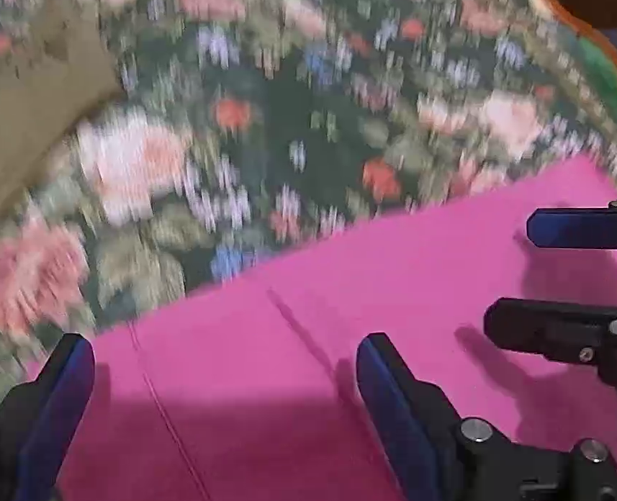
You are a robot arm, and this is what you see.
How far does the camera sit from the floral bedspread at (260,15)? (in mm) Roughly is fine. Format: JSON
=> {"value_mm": 262}
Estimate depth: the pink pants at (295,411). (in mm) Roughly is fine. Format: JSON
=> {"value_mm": 146}
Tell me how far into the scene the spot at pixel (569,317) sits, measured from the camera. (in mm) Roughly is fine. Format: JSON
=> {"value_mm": 120}
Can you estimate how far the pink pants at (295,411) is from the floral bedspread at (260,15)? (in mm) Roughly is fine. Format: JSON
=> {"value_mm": 241}
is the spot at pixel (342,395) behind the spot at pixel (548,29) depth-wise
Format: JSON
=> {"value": false}
